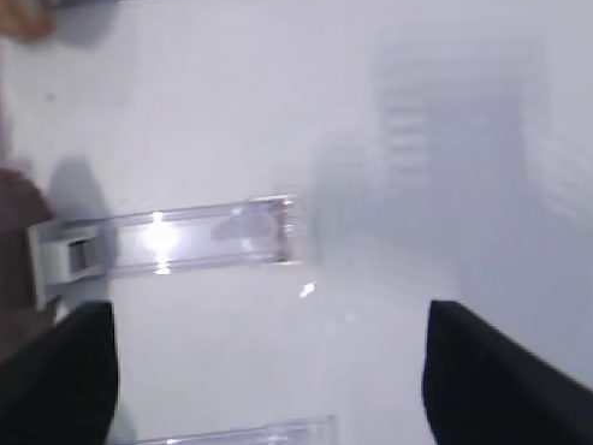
real distance point (343, 87) to point (34, 194) (m):
0.165
distance camera to point (34, 194) (m):
0.282
distance point (253, 286) to point (567, 122) (m):
0.184
dist point (149, 423) to point (118, 428) (m):
0.018
point (253, 286) depth from viewpoint (m):
0.322
point (118, 428) depth value (m):
0.330
